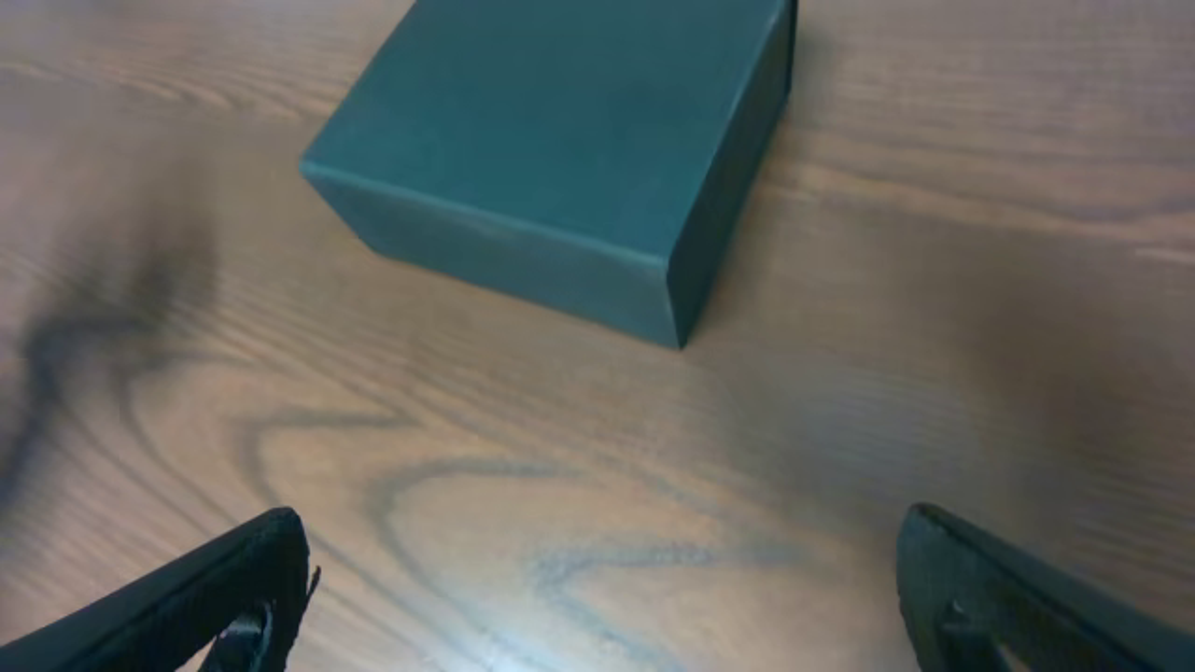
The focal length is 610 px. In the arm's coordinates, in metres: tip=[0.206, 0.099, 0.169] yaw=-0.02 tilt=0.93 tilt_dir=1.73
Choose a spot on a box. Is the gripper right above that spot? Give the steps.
Box: at (533, 157)
Where the gripper would land: (690, 614)
Offset right in the picture: about -0.051 m
Offset up in the picture: about 0.182 m
Picture right, in the arm's axes = (cos(yaw), sin(yaw)) = (cos(-0.02), sin(-0.02)) = (1.000, -0.020)
Picture up, in the arm's axes = (-sin(yaw), cos(yaw)) = (0.020, 1.000)
Move = offset right * picture right + offset up * picture up = -0.051 * (1.000, -0.020) + 0.182 * (0.020, 1.000) = (-0.047, 0.183) m
Goal = tip + move = (0.206, 0.099) + (-0.047, 0.183) = (0.159, 0.282) m
Distance to move = sqrt((-0.047)^2 + 0.183^2) = 0.189 m
Lined up (within 0.02 m)? 0.189 >= 0.02, so no
